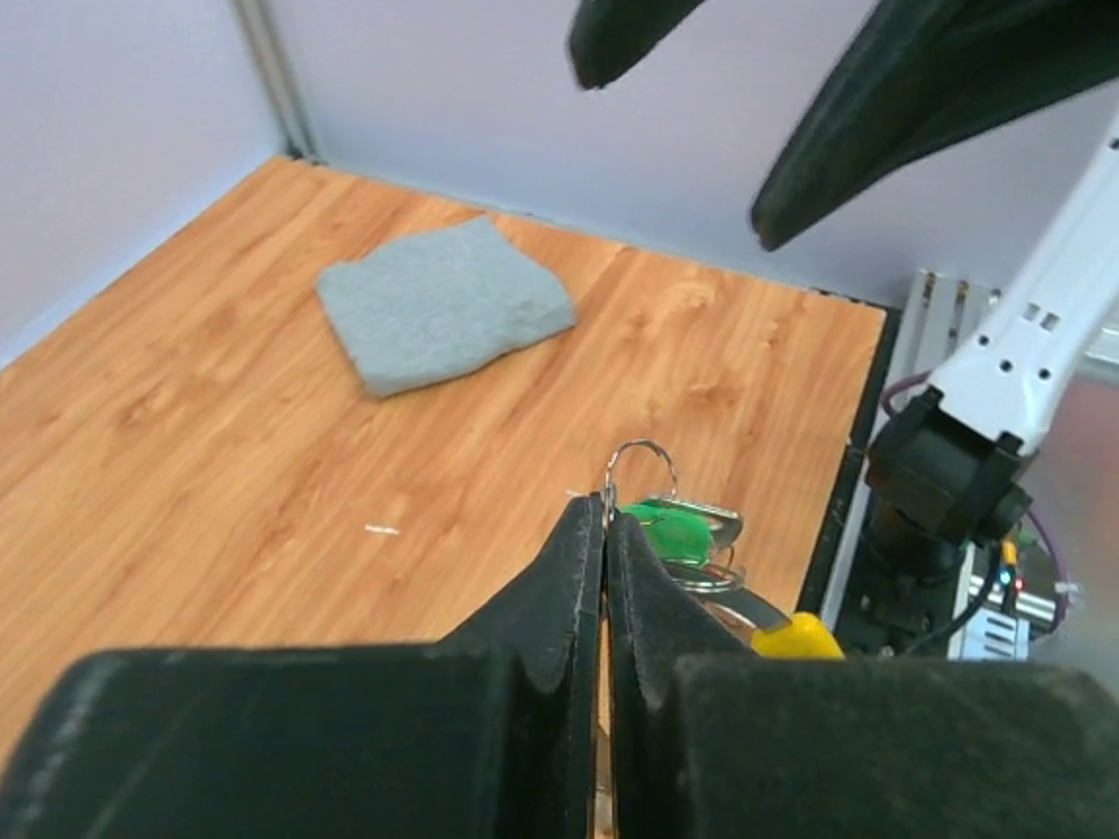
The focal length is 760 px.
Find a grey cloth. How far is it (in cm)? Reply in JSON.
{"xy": [449, 303], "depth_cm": 67.9}
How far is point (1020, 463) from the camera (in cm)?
39.9
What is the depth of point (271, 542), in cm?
55.0
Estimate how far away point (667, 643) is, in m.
0.081
